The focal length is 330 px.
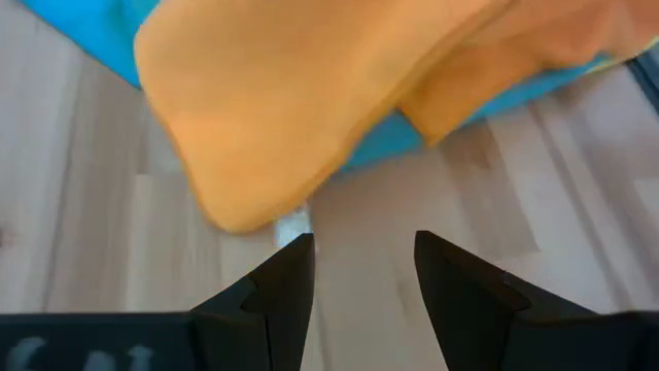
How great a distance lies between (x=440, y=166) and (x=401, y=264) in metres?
0.069

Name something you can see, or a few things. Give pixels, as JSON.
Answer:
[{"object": "orange towel", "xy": [299, 98]}]

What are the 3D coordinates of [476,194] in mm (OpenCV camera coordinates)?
(88, 3, 203)

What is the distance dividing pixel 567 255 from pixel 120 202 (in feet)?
0.825

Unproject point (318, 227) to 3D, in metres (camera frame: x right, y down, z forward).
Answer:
(-0.008, 0.020, 0.182)

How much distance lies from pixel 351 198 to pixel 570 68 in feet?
0.621

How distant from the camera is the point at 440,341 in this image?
8.7 centimetres

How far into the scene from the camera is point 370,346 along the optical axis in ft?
0.524

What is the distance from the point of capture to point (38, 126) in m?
0.187

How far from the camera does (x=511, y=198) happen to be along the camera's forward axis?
0.204 meters

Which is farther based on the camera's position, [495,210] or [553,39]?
[553,39]

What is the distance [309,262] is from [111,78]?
0.197 metres

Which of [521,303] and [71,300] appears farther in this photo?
[71,300]

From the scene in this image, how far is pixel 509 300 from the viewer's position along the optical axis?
0.061 meters

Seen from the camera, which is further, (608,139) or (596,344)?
(608,139)

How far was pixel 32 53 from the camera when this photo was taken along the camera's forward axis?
207mm

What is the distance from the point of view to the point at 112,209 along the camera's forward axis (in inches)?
6.78

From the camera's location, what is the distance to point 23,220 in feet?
0.540
